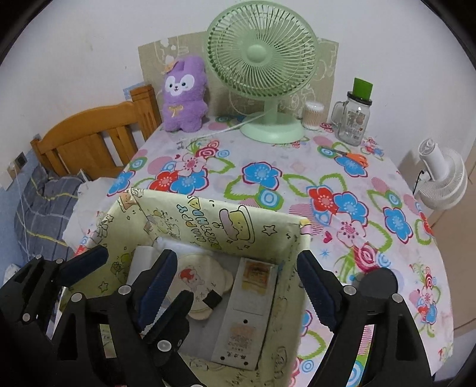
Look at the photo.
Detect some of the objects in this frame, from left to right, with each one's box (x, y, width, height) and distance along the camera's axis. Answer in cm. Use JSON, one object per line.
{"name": "purple plush toy", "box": [162, 56, 46, 76], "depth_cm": 42.0}
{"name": "white rectangular device", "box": [212, 258, 66, 112], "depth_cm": 13.6}
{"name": "cotton swab container", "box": [302, 101, 24, 29], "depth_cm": 43.3}
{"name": "orange scissors", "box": [322, 146, 47, 22], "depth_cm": 37.0}
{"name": "glass mason jar mug", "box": [331, 91, 41, 55], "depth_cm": 36.8}
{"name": "black round object", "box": [358, 268, 40, 31], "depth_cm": 16.7}

